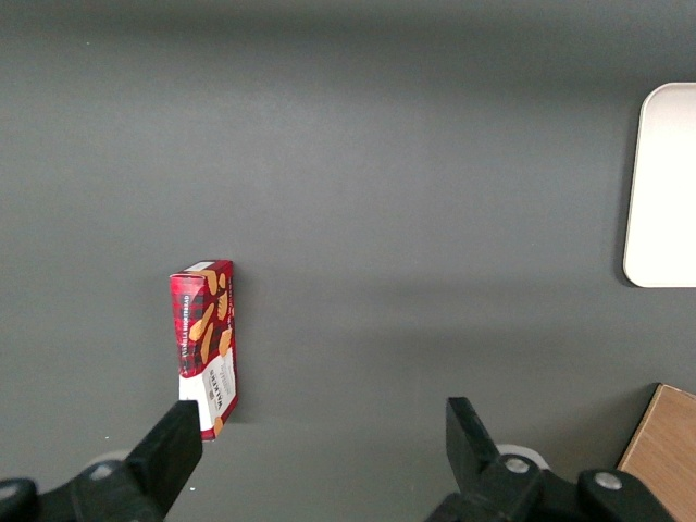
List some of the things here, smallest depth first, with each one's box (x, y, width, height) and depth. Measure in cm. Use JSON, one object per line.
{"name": "red shortbread cookie box", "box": [170, 260, 68, 180], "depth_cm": 45.4}
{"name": "brown wooden block", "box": [618, 384, 78, 138], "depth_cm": 53.3}
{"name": "white rectangular tray", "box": [624, 83, 72, 204], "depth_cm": 54.8}

